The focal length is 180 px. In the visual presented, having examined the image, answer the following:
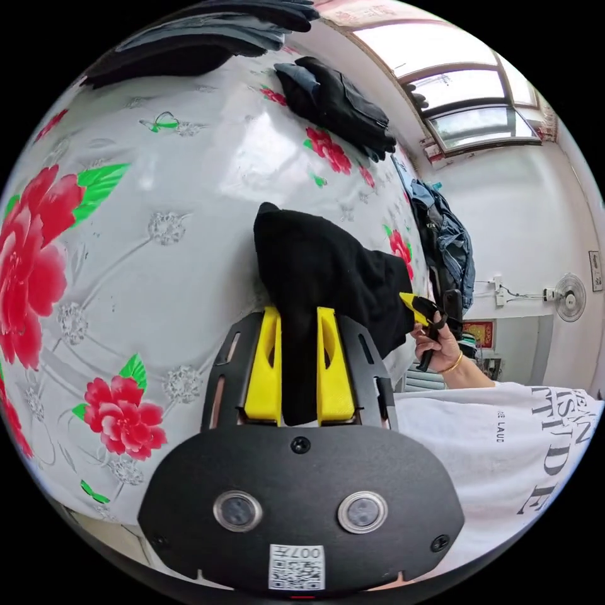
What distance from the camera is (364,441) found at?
0.046 meters

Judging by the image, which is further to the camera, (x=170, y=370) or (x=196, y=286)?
(x=196, y=286)

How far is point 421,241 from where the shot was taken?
2.874ft

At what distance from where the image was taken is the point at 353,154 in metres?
0.428

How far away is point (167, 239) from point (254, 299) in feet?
0.351

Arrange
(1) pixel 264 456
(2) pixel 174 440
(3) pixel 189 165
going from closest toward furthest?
(1) pixel 264 456 → (2) pixel 174 440 → (3) pixel 189 165

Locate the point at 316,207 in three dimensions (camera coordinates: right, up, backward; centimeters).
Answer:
(1.7, 16.7, -27.2)

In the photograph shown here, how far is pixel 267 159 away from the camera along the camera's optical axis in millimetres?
214

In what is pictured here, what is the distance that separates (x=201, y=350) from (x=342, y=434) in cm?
14.3

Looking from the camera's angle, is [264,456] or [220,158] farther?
[220,158]

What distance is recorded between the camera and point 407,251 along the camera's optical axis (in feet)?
1.999

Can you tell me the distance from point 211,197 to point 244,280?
103 mm

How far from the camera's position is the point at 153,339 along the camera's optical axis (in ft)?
0.379

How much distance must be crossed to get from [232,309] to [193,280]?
4.7cm

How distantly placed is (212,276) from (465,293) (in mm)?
1204

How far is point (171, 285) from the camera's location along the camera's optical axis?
0.130 m

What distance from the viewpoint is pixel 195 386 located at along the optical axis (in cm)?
13.3

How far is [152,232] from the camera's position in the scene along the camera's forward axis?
0.118 meters

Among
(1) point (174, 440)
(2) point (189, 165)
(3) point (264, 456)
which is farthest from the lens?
(2) point (189, 165)

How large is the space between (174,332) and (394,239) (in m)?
0.607

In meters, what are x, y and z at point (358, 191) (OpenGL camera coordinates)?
(0.135, 0.296, -0.391)

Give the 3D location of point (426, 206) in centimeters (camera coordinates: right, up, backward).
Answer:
(72.9, 60.2, -82.2)
